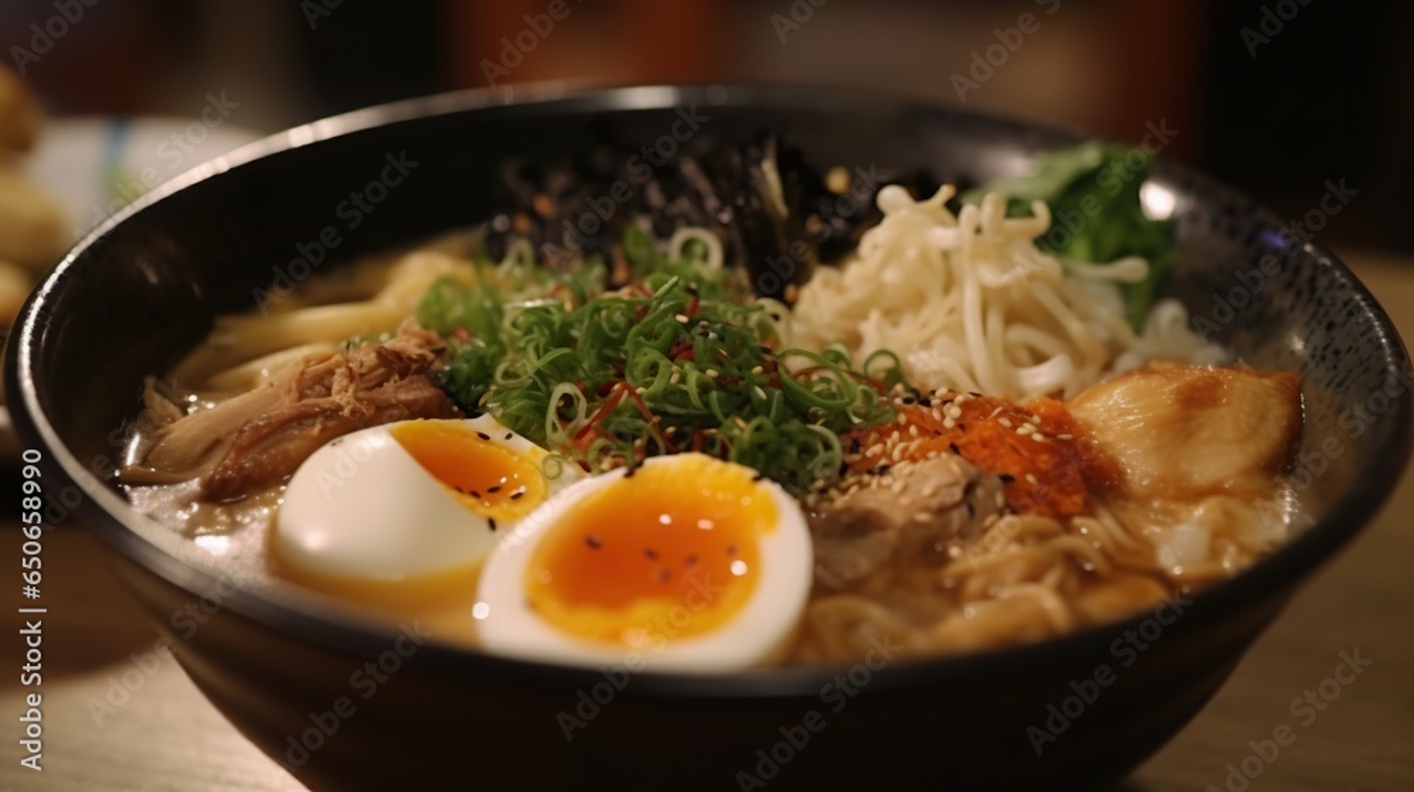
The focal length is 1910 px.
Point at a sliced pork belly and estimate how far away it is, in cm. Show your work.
Position in the image: (1194, 429)
Endpoints: (1072, 412), (1298, 432)
Size in pixels = sqrt((1298 - 1072)^2 + (432 - 412)^2) = 227 px
Real size: about 3.9 cm
Distance = focal length * real size / size in pixels = 1910 * 3.9 / 227 = 32.8 cm
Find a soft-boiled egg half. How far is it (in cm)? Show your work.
Position in the image: (653, 570)
Endpoints: (478, 596), (809, 548)
Size in pixels = sqrt((809 - 478)^2 + (596 - 548)^2) = 334 px
Real size: about 5.1 cm
Distance = focal length * real size / size in pixels = 1910 * 5.1 / 334 = 29.2 cm
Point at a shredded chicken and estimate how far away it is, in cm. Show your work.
Position in the image: (297, 416)
Endpoints: (125, 481), (439, 359)
Size in pixels = sqrt((439 - 125)^2 + (481 - 359)^2) = 337 px
Real size: about 5.9 cm
Distance = focal length * real size / size in pixels = 1910 * 5.9 / 337 = 33.4 cm
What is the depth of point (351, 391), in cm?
33.6
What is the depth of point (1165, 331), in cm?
38.4
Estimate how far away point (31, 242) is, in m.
0.443
